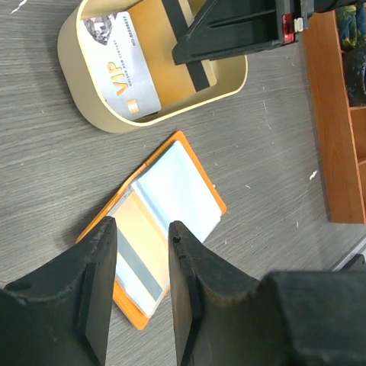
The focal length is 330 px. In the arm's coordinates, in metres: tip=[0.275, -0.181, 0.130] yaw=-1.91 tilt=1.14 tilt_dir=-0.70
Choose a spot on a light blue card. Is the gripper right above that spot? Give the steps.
Light blue card: at (181, 191)
Spot straight below the gripper: (45, 227)
Gap right in the picture ≈ 0.126 m
Gap up in the picture ≈ 0.035 m
Picture right, in the arm's axes = (cos(yaw), sin(yaw)) = (cos(-1.91), sin(-1.91)) = (-0.333, -0.943)
Picture up, in the arm's axes = (-sin(yaw), cos(yaw)) = (0.943, -0.333)
Move = gap right × picture right + gap up × picture up = 0.126 × (-0.333, -0.943) + 0.035 × (0.943, -0.333) = (-0.009, -0.130) m
Goal = tip + move = (0.275, -0.181) + (-0.009, -0.130) = (0.266, -0.311) m
Length of the move = √((-0.009)² + (-0.130)²) = 0.130 m
Lined up (within 0.02 m)? 0.130 ≥ 0.02, so no
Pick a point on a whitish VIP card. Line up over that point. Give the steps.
Whitish VIP card: at (124, 69)
Spot straight below the gripper: (45, 227)
Gap right in the picture ≈ 0.055 m
Gap up in the picture ≈ 0.133 m
Picture right, in the arm's axes = (cos(yaw), sin(yaw)) = (cos(-1.91), sin(-1.91)) = (-0.333, -0.943)
Picture up, in the arm's axes = (-sin(yaw), cos(yaw)) = (0.943, -0.333)
Move = gap right × picture right + gap up × picture up = 0.055 × (-0.333, -0.943) + 0.133 × (0.943, -0.333) = (0.107, -0.096) m
Goal = tip + move = (0.275, -0.181) + (0.107, -0.096) = (0.382, -0.277) m
Length of the move = √(0.107² + (-0.096)²) = 0.144 m
Lined up before the move (within 0.02 m)? 0.144 ≥ 0.02, so no
